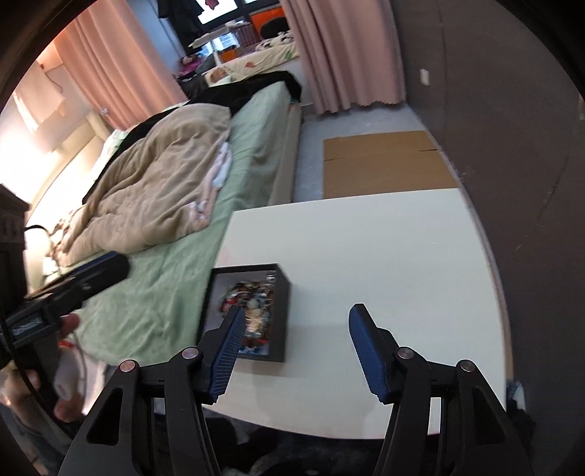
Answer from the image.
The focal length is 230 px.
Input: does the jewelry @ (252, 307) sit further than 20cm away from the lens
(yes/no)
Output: Yes.
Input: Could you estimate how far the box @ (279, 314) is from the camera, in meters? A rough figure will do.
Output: ~0.26m.
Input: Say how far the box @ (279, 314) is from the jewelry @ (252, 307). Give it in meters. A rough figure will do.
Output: ~0.05m.
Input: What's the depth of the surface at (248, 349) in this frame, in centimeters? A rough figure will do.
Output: ~26cm.
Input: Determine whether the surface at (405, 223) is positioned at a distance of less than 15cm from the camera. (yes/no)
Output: No.
